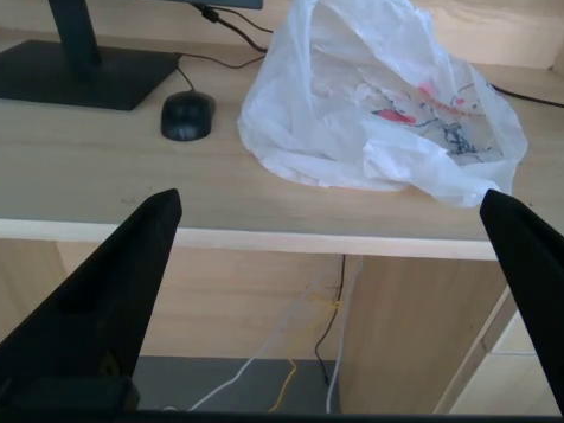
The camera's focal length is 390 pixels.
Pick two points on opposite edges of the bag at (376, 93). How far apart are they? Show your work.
Real size ≈ 28.8 cm
Edges: (257, 77), (514, 113)
Apparent size = √((514 - 257)² + (113 - 77)²) = 260 px
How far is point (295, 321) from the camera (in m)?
1.058
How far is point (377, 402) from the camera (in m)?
0.766
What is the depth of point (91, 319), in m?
0.078
